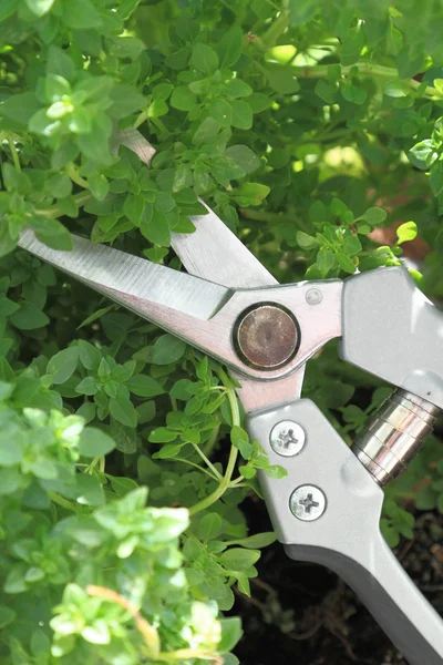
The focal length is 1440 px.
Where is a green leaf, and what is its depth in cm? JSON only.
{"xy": [238, 559], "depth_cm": 30.6}
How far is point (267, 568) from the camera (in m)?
0.394
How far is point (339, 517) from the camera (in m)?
0.309
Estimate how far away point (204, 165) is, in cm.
30.2
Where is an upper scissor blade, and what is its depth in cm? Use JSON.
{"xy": [132, 277], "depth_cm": 30.7}
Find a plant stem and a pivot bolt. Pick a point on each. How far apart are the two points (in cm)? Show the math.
Plant stem: at (232, 452), depth: about 30.6 cm
Pivot bolt: at (266, 336), depth: about 30.9 cm
Gap across the image: about 2.6 cm
Depth gap = 30.9 - 30.6 = 0.3 cm
Distance = sqrt(gap across the image^2 + depth gap^2) = sqrt(2.6^2 + 0.3^2) = 2.6 cm
